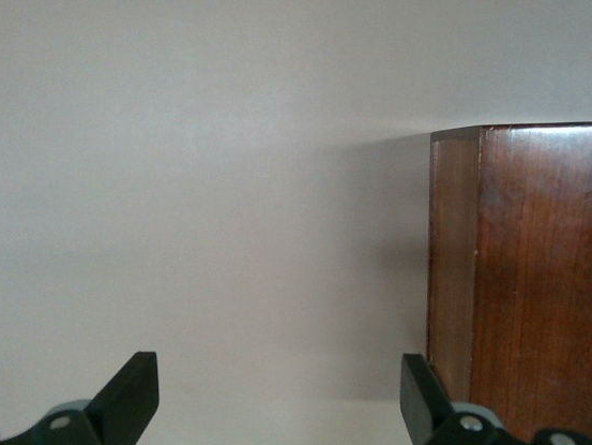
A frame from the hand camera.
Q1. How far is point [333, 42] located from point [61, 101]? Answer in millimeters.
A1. The distance is about 404 mm.

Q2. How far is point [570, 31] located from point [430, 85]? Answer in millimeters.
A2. The distance is about 184 mm.

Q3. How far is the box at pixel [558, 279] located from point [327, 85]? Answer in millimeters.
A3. The distance is about 365 mm.

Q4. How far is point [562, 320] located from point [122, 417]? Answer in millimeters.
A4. The distance is about 391 mm.

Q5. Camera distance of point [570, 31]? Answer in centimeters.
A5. Estimated at 51.8 cm.

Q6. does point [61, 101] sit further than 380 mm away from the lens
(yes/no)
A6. yes

